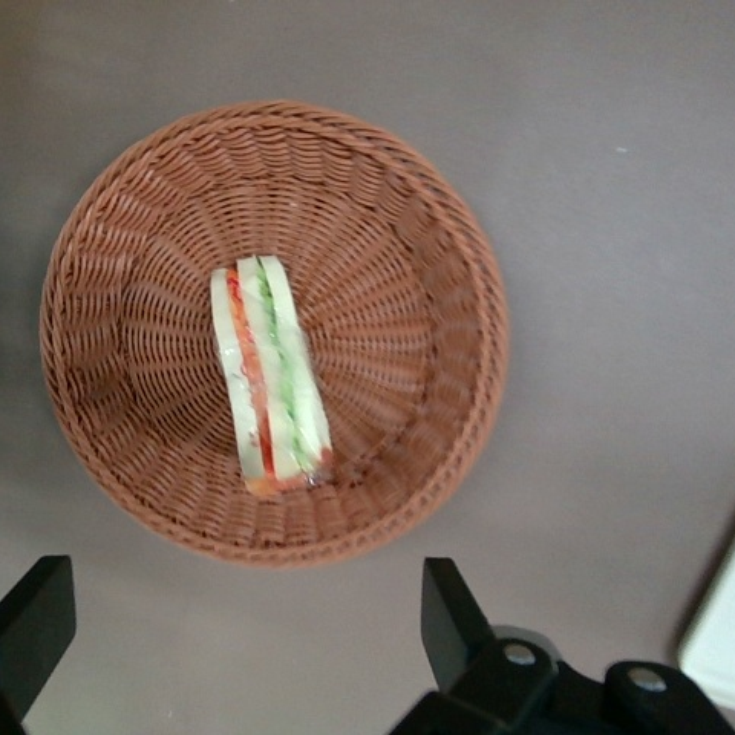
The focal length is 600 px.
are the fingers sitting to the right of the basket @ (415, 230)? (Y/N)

N

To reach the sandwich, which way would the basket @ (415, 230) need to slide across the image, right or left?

Left

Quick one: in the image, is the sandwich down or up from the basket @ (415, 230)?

Down

